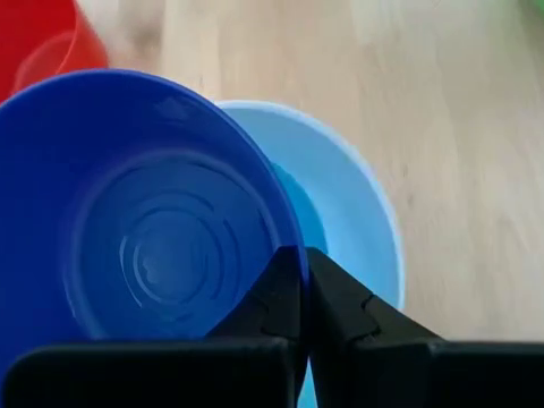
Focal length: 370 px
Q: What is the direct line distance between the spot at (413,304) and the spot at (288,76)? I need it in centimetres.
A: Roughly 15.8 cm
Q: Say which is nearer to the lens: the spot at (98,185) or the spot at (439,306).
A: The spot at (98,185)
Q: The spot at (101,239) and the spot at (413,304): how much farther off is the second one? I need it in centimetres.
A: Roughly 5.1 cm
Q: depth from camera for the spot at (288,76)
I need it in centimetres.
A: Roughly 24.3 cm
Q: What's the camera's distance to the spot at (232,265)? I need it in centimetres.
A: Roughly 12.9 cm
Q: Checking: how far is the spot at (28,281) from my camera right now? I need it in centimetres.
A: Roughly 12.8 cm
